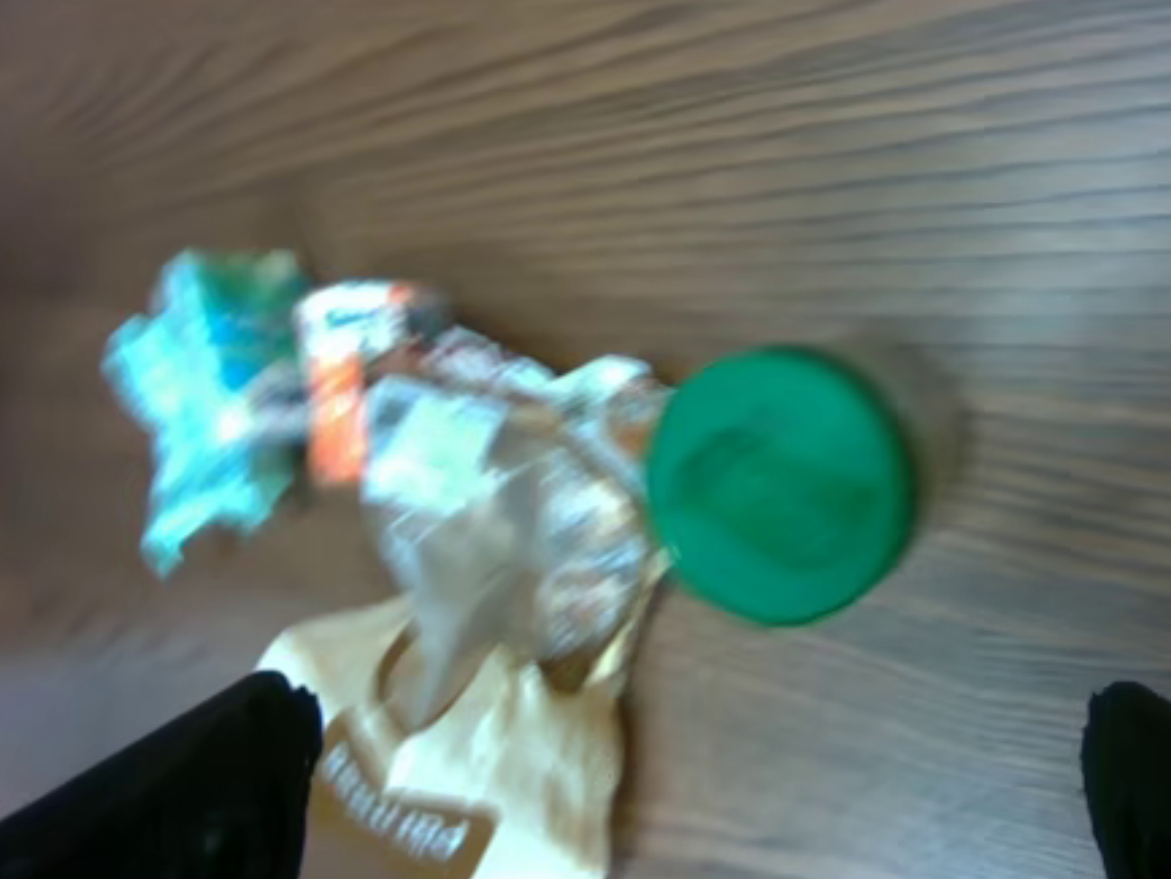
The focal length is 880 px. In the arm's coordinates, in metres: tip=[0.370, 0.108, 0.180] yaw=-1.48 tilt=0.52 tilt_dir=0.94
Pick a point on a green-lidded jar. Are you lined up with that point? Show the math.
Green-lidded jar: pixel (788, 477)
Going straight down, the gripper lands at: (912, 517)
Error right in the picture: about -0.028 m
Error up in the picture: about 0.008 m
Picture right, in the arm's axes = (cos(yaw), sin(yaw)) = (cos(-1.48), sin(-1.48)) = (0.091, -0.996)
Picture up, in the arm's axes = (-sin(yaw), cos(yaw)) = (0.996, 0.091)
Move = error right * picture right + error up * picture up = -0.028 * (0.091, -0.996) + 0.008 * (0.996, 0.091) = (0.005, 0.029) m
Goal = tip + move = (0.370, 0.108) + (0.005, 0.029) = (0.375, 0.137) m
Distance to move = sqrt(0.005^2 + 0.029^2) = 0.029 m
Lined up (within 0.02 m)? 0.029 >= 0.02, so no
